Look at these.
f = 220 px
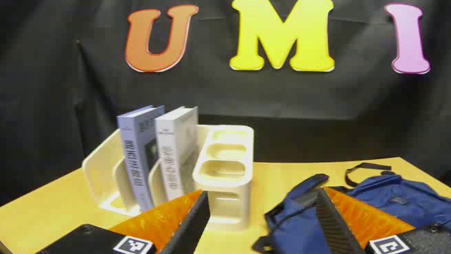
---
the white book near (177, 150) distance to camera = 38.0 cm
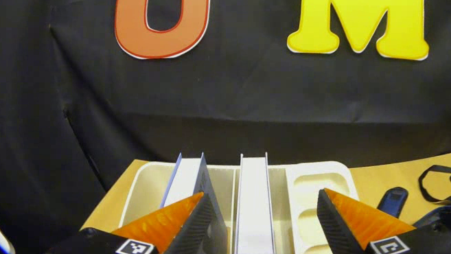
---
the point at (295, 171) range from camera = 31.1 cm
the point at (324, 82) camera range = 41.8 cm
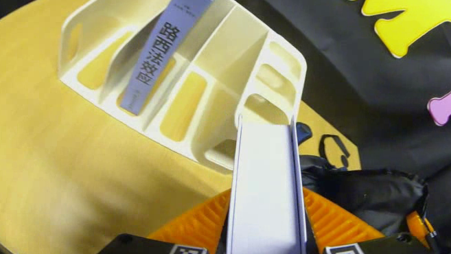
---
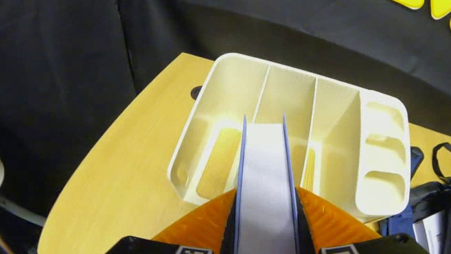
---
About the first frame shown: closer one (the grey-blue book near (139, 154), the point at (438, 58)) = the grey-blue book near (139, 154)
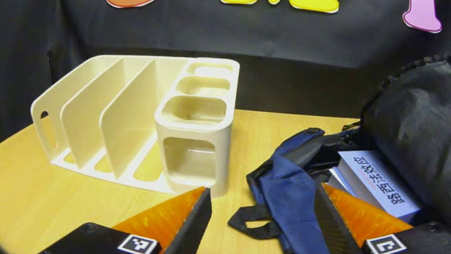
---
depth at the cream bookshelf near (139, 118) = 40.7 cm
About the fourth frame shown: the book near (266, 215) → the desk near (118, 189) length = 36.9 cm
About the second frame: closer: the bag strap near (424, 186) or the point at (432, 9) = the point at (432, 9)
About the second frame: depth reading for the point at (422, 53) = 31.1 cm
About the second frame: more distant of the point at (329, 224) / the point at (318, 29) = the point at (318, 29)
